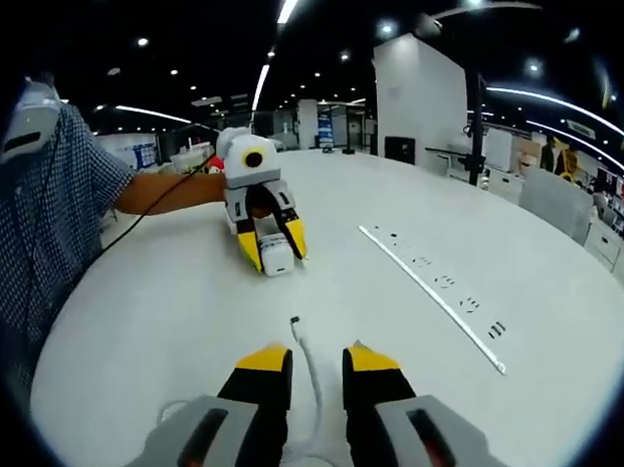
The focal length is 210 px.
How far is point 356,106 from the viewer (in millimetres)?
5550

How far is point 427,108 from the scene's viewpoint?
6.429 ft

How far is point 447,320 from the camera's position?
0.154m

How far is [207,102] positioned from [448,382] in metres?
6.913

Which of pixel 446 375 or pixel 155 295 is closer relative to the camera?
pixel 446 375

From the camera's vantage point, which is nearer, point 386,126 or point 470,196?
point 470,196

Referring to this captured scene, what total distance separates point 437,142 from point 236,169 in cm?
274.2

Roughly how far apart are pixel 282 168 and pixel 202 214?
526 mm

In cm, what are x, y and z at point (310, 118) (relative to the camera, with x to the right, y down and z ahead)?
(-4.3, -362.7, 595.7)

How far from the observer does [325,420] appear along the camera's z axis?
9.4cm

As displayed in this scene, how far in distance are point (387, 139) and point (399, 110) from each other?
449 millimetres

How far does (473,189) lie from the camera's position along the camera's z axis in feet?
1.920

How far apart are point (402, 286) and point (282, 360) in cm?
15.8

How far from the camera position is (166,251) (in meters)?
0.295

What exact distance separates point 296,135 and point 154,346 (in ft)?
22.362

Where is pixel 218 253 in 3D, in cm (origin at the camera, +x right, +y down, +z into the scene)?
(-13.4, 2.8, 28.2)

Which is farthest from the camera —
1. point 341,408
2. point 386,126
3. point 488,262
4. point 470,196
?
point 386,126

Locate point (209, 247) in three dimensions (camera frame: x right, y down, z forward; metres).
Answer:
(-0.157, 0.020, 0.299)

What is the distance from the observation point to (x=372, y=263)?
24.4cm

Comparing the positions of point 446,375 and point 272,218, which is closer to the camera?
point 446,375

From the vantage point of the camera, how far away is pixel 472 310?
0.156m

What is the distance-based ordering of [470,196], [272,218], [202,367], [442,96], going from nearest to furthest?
[202,367] < [272,218] < [470,196] < [442,96]

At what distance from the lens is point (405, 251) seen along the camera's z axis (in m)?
0.261
